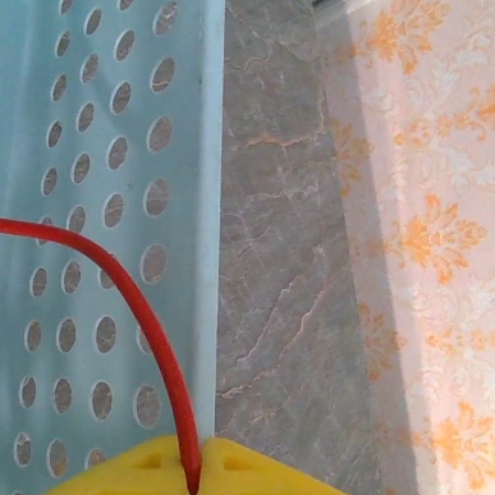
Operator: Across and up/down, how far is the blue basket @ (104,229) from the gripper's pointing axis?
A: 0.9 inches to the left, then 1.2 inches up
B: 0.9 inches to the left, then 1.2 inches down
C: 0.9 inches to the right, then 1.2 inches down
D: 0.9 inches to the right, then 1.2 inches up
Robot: A
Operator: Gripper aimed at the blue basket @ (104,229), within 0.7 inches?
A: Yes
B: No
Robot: B
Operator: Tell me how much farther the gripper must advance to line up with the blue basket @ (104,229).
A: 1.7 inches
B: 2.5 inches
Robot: A
